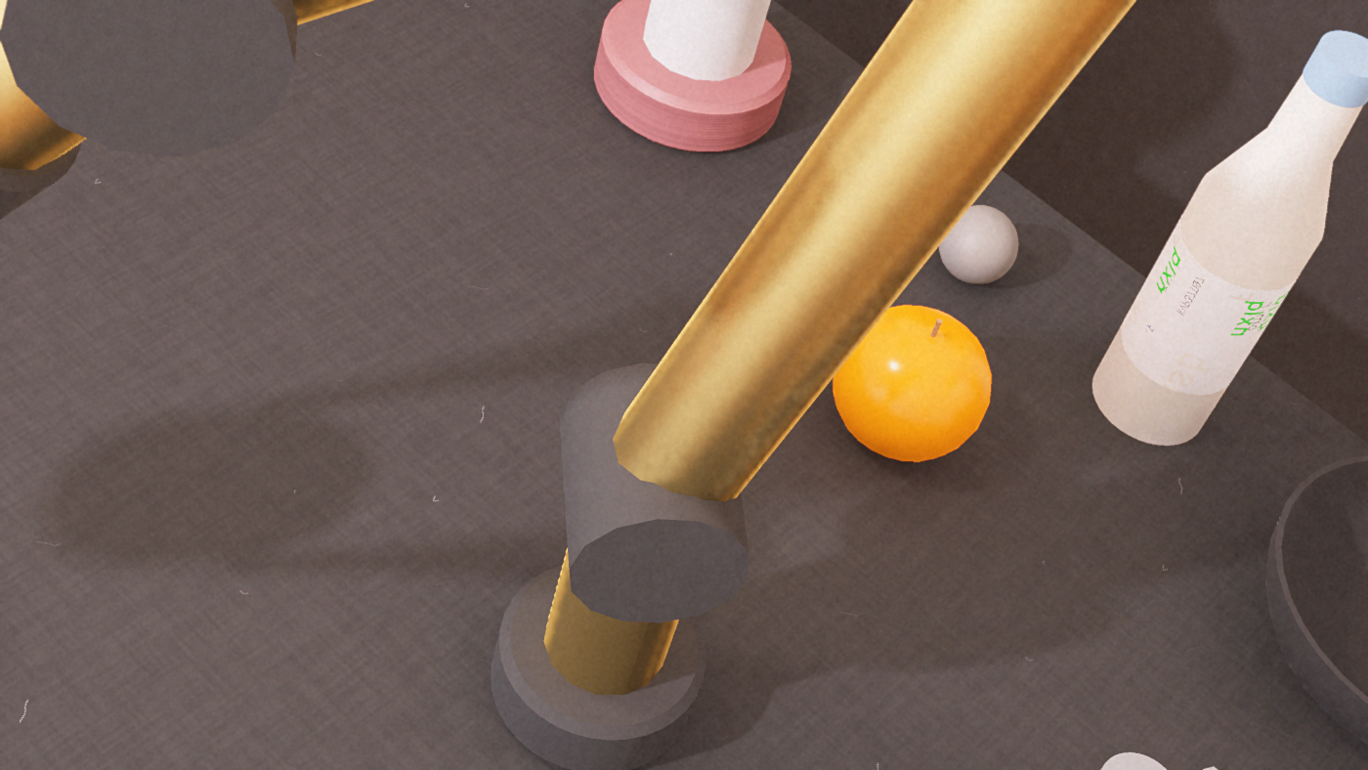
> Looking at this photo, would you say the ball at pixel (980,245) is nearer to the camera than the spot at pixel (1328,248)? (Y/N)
Y
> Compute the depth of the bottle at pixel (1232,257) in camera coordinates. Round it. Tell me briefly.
Maybe 88 centimeters.
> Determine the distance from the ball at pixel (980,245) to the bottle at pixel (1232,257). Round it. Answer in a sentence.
I get 15 centimeters.
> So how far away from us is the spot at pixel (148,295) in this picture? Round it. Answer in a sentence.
I'd say 90 centimeters.
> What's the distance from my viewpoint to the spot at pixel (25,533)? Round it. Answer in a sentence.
The depth is 81 centimeters.
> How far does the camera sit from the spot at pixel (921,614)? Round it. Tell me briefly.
Depth: 87 centimeters.
